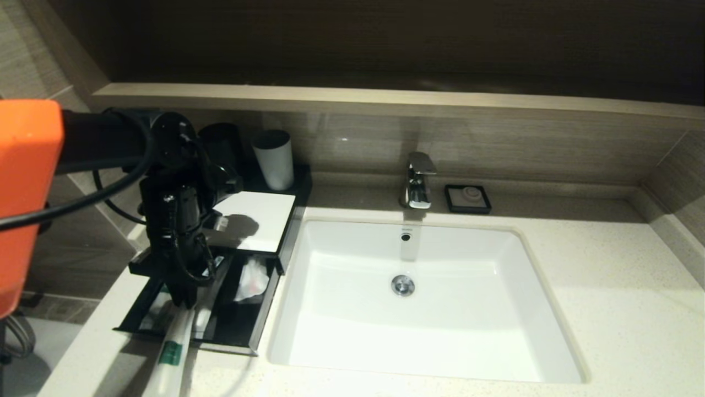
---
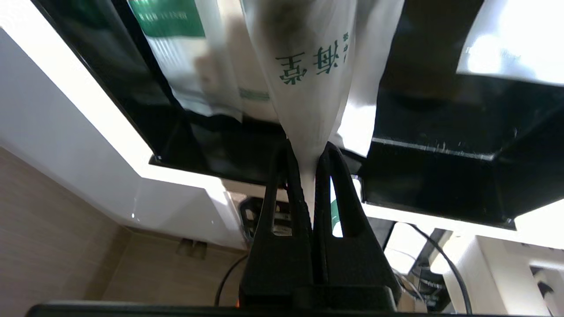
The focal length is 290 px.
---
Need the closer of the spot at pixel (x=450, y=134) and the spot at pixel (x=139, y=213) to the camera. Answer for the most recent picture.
the spot at pixel (x=450, y=134)
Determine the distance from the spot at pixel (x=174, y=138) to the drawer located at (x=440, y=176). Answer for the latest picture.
16.2 cm
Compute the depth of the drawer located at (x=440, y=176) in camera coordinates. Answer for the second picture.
16.7 cm
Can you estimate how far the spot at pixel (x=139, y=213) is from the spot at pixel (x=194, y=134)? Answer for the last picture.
120.0 cm
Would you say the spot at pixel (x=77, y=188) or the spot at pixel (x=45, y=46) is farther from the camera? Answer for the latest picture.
the spot at pixel (x=77, y=188)
